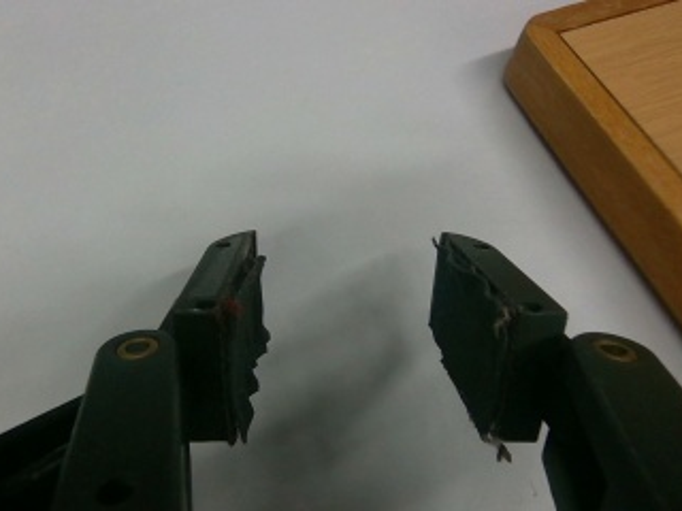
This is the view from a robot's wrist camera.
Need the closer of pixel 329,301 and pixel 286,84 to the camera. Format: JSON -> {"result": "pixel 329,301"}
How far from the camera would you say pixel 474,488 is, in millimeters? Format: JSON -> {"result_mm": 106}
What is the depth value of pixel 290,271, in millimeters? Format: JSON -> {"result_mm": 125}
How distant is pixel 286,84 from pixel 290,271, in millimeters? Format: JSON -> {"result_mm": 68}
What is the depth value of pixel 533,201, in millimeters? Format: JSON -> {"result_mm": 140}
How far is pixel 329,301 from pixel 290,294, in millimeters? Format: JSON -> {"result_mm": 10}
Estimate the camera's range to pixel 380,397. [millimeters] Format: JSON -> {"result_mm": 113}
